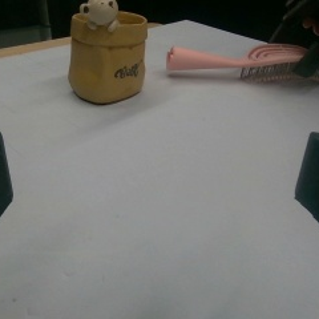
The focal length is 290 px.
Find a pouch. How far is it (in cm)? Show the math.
Pixel: (106, 60)
Edges: (70, 50), (143, 54)
Size in pixels = √((143 - 70)² + (54 - 50)²) = 73 px
Actual size ≈ 7.5 cm
Distance = focal length × actual size / size in pixels = 290 × 7.5 / 73 = 29.8 cm
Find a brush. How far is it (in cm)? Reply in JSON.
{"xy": [249, 61], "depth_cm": 37.2}
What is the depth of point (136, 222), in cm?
18.2
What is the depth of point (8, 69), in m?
0.36
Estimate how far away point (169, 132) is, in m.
0.27
